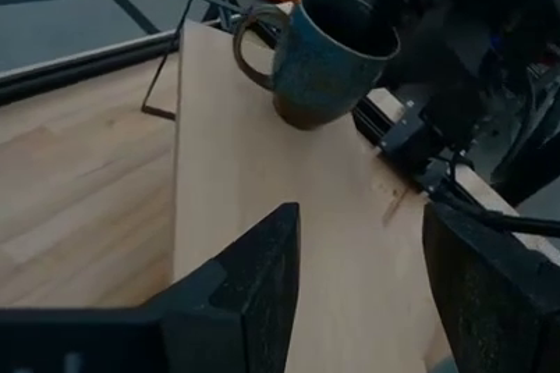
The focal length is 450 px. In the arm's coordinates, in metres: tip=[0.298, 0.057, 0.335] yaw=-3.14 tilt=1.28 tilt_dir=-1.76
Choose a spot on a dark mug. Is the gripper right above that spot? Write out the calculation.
Dark mug: at (323, 52)
Spot straight below the gripper: below the picture
Gap right in the picture ≈ 0.037 m
Gap up in the picture ≈ 0.257 m
Picture right, in the arm's axes = (cos(yaw), sin(yaw)) = (cos(-3.14), sin(-3.14)) = (-1.000, -0.002)
Picture up, in the arm's axes = (-sin(yaw), cos(yaw)) = (0.002, -1.000)
Move = gap right × picture right + gap up × picture up = 0.037 × (-1.000, -0.002) + 0.257 × (0.002, -1.000) = (-0.036, -0.257) m
Target = tip + move = (0.298, 0.057) + (-0.036, -0.257) = (0.262, -0.200) m
Distance to move = √((-0.036)² + (-0.257)²) = 0.260 m
Lined up (within 0.02 m)? 0.260 ≥ 0.02, so no
